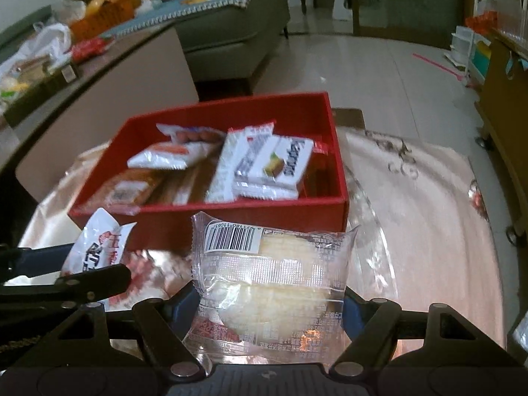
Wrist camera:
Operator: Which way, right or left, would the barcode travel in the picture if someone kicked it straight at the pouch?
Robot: left
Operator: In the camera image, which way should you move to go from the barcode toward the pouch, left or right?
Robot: left
